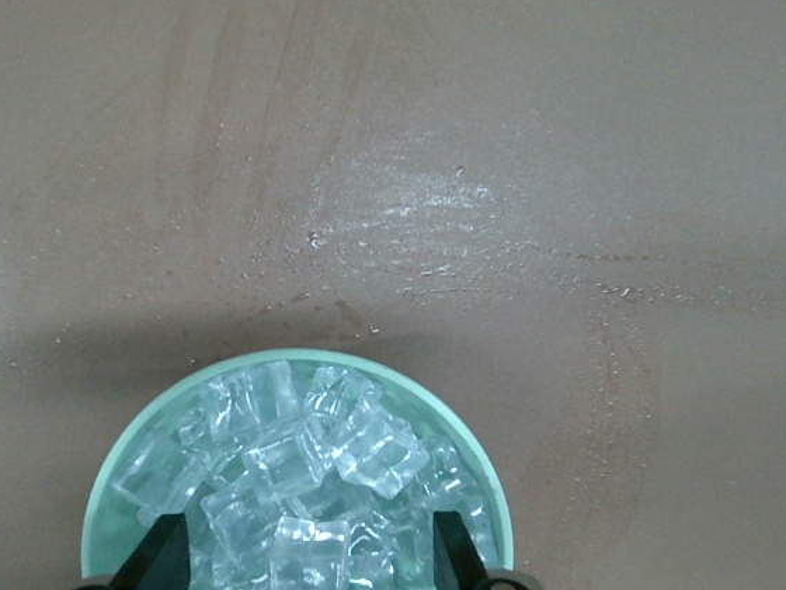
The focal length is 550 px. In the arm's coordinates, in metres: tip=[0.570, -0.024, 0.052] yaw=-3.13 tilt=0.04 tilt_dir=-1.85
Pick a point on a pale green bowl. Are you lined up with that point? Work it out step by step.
Pale green bowl: pixel (120, 472)
Where the gripper would land: (312, 510)
Error right in the picture ≈ -0.058 m
Error up in the picture ≈ 0.018 m
Picture right, in the arm's axes = (cos(yaw), sin(yaw)) = (cos(-3.13), sin(-3.13)) = (-1.000, -0.012)
Picture up, in the arm's axes = (-sin(yaw), cos(yaw)) = (0.012, -1.000)
Move = error right × picture right + error up × picture up = -0.058 × (-1.000, -0.012) + 0.018 × (0.012, -1.000) = (0.058, -0.017) m
Target = tip + move = (0.570, -0.024) + (0.058, -0.017) = (0.628, -0.041) m
Distance to move = √(0.058² + (-0.017)²) = 0.060 m
Lined up (within 0.02 m)? 0.060 ≥ 0.02, so no
